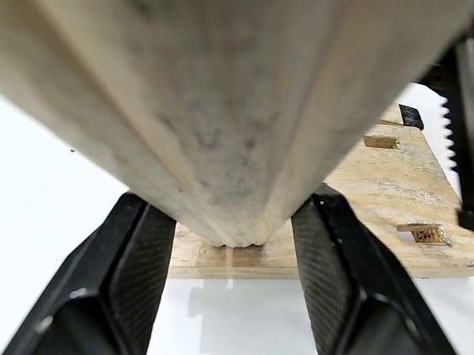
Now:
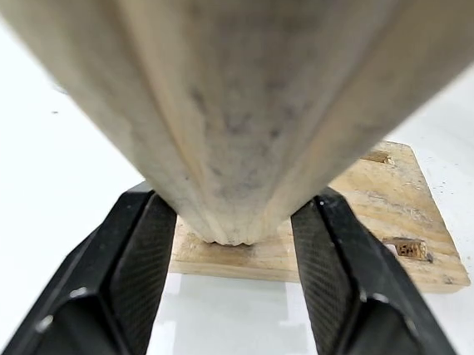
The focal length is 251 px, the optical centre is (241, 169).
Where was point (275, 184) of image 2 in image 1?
moved
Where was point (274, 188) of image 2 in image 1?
moved
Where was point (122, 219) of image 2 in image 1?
on the gripper
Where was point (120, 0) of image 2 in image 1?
moved
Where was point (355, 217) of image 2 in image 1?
on the gripper
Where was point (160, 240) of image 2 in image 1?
on the gripper
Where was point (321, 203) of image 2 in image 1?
on the gripper
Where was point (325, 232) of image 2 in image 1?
on the gripper
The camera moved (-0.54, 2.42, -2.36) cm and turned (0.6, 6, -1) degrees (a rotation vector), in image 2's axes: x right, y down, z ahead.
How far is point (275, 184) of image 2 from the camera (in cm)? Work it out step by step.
Match in image 1: it moved, so can't triangulate
Depth ≈ 6.0 cm
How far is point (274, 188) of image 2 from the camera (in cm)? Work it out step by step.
Match in image 1: it moved, so can't triangulate
Depth ≈ 6.2 cm
